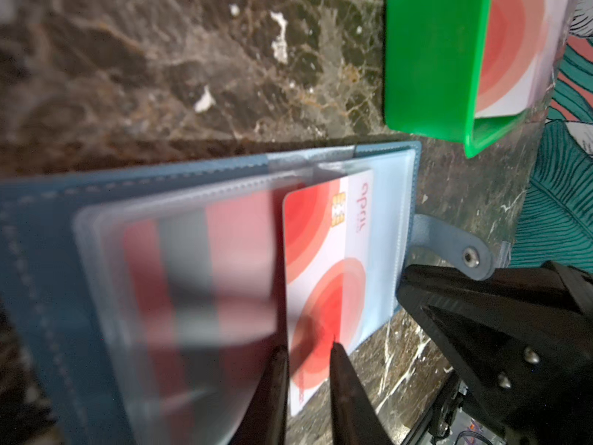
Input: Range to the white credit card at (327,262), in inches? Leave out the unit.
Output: 3.9
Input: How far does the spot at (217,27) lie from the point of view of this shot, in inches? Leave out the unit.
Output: 2.5
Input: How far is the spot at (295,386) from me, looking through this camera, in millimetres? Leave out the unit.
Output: 103
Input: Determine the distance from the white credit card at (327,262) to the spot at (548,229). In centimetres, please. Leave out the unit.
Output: 64.3
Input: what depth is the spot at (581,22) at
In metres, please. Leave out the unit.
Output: 0.422
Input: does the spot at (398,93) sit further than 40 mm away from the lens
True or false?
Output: True.
